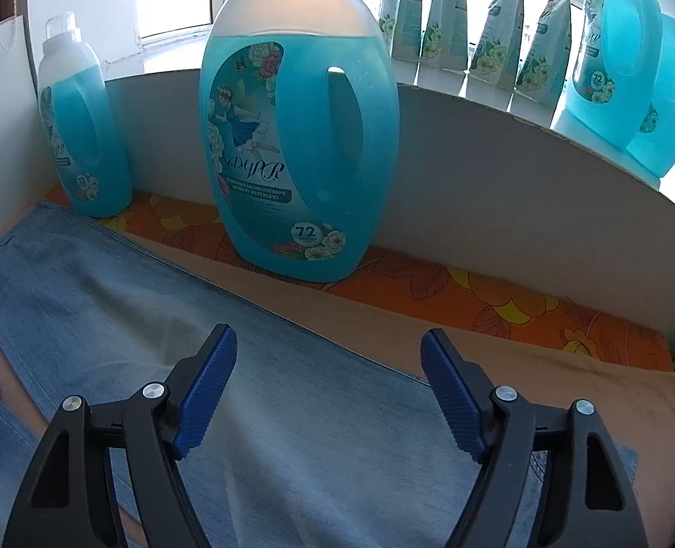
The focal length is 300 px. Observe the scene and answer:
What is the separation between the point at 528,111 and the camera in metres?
0.271

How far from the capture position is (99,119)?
256 millimetres

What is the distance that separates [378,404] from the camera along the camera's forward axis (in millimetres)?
207

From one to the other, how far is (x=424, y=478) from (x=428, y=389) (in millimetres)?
70

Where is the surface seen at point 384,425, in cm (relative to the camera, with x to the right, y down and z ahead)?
(3.4, 10.8, 19.6)

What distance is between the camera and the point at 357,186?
21.8 centimetres

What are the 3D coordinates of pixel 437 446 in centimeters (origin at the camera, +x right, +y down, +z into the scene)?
(7.2, 12.3, 18.2)

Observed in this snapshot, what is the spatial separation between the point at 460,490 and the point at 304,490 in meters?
0.106

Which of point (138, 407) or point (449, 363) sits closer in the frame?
point (138, 407)

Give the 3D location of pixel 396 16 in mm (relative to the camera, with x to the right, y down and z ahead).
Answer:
(77, -309, 265)

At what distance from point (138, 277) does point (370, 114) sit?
261mm

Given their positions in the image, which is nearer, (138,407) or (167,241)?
(138,407)

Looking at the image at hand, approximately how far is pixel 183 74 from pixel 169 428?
32.1 cm

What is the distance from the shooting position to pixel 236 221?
26.5 centimetres

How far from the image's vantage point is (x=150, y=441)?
5.4 cm

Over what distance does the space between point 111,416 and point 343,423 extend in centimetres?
16.4

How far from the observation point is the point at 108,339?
0.213m

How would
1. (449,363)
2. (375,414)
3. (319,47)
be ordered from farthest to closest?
(375,414) → (319,47) → (449,363)

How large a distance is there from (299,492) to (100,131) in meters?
0.436

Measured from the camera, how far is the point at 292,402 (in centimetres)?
20.6

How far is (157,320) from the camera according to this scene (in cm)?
22.2

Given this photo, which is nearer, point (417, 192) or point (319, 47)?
point (319, 47)

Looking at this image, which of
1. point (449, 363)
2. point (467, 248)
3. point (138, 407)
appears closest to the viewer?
point (138, 407)
